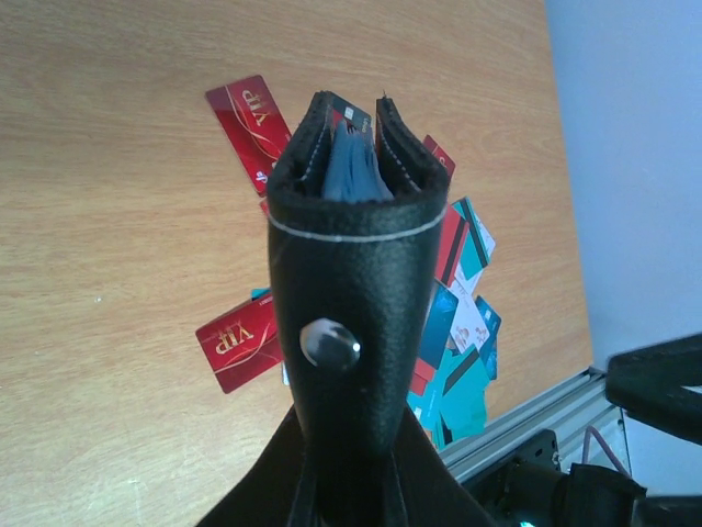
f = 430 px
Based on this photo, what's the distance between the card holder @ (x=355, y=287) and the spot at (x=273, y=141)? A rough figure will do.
0.34 m.
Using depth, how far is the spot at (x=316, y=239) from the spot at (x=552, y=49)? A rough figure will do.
0.77 m.
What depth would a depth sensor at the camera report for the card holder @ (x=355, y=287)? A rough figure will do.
0.04 m.
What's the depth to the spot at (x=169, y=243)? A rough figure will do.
0.30 m.
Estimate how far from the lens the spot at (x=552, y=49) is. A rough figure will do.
0.66 m.
